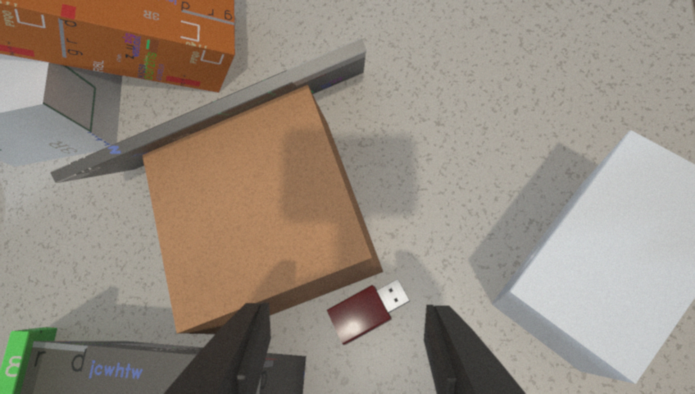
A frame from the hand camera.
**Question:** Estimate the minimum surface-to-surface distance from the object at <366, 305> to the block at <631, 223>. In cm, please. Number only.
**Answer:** 3.9

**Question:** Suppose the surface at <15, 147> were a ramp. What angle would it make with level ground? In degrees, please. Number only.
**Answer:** 90

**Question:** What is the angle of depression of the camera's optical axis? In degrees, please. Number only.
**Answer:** 69

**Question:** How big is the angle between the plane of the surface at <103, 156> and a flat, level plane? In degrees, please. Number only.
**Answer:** 29

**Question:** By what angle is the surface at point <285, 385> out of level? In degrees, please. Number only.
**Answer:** 90

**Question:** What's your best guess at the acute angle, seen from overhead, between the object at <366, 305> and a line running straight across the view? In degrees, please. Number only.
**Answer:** 27

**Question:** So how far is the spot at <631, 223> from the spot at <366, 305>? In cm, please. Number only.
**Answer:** 11.7

